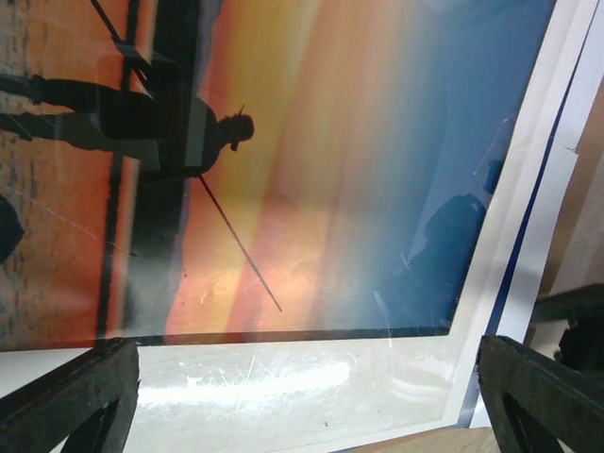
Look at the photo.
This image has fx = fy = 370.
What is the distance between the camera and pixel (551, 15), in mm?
around 141mm

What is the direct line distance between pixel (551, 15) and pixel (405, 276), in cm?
around 11.5cm

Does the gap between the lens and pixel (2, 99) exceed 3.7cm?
yes

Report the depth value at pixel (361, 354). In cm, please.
around 15.0cm

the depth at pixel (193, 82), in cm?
around 9.6cm

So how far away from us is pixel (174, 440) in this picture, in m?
around 0.125m

